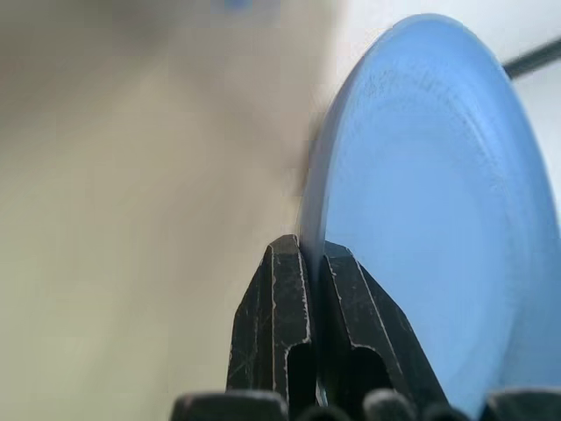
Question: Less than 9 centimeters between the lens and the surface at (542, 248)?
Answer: no

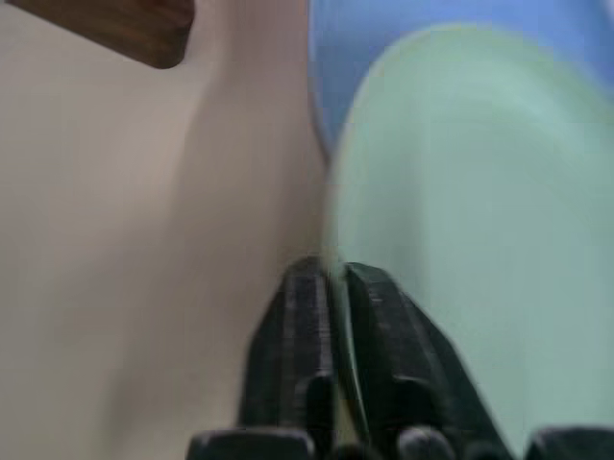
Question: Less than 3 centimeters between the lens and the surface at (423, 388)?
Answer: no

